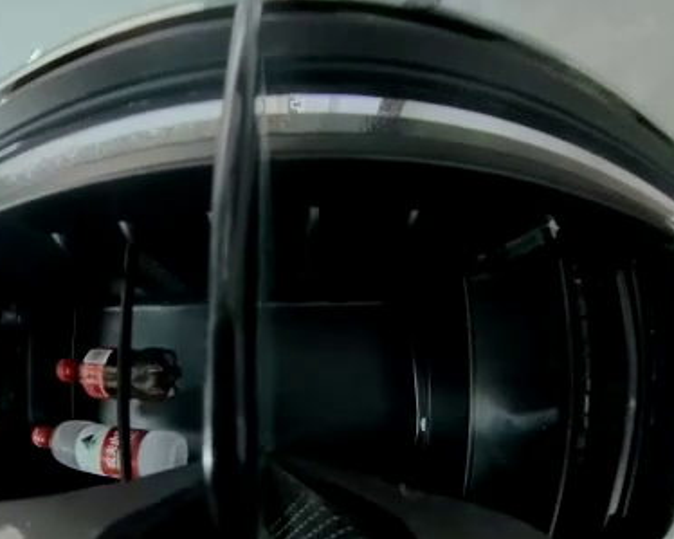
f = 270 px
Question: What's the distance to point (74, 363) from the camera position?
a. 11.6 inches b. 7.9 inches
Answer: b.

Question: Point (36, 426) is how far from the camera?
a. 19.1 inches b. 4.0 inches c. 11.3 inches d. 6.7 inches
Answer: d.

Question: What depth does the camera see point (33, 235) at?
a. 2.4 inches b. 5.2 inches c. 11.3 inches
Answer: b.

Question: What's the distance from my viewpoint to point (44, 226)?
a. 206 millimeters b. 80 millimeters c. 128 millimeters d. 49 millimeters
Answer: c.

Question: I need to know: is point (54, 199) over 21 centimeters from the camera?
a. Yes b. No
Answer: b.

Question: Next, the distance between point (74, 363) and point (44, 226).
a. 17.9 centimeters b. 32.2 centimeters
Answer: a.

